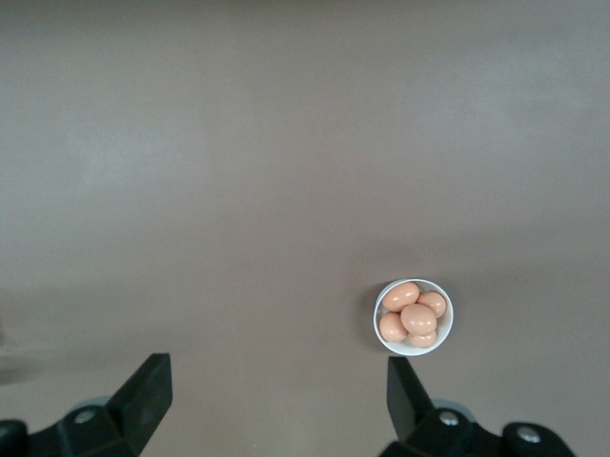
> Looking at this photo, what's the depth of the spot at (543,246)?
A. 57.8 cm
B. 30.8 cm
A
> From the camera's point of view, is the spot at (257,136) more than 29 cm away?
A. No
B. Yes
B
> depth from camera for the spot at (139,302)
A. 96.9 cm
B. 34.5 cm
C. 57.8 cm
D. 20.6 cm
C
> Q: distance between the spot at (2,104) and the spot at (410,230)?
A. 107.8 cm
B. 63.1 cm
B
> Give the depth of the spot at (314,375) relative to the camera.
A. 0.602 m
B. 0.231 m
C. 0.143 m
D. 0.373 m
A
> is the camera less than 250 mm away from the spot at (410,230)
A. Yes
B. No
B
